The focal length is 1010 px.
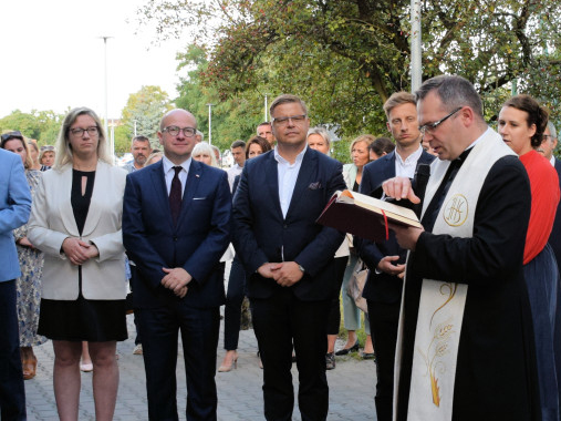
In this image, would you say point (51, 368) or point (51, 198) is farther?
point (51, 368)

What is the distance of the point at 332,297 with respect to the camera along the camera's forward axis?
6354 mm

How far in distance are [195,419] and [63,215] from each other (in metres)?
1.54

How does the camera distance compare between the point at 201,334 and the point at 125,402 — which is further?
the point at 125,402

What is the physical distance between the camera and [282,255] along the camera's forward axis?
627cm

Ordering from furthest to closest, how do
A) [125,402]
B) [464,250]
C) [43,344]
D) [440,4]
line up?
1. [440,4]
2. [43,344]
3. [125,402]
4. [464,250]

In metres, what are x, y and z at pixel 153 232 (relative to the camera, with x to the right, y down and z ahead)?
(-0.79, 0.13, 6.25)

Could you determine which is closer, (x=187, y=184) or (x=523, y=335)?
(x=523, y=335)

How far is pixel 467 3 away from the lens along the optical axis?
17.9m

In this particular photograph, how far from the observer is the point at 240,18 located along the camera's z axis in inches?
761

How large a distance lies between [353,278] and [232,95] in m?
11.4

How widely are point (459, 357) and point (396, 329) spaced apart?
1932 millimetres

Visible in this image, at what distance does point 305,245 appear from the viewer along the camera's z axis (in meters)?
6.24

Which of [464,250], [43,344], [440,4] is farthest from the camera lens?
[440,4]

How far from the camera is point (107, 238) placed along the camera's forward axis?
632cm

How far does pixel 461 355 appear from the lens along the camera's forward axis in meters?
4.36

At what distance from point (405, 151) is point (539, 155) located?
95 cm

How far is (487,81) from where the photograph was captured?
18.9 metres

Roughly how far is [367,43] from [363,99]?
130 centimetres

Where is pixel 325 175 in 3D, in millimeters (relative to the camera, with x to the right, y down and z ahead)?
(280, -216, 6350)

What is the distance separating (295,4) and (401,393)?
1481 cm

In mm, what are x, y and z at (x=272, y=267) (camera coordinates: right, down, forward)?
(-48, 348, 6158)

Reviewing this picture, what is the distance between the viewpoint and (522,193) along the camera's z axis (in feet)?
14.3
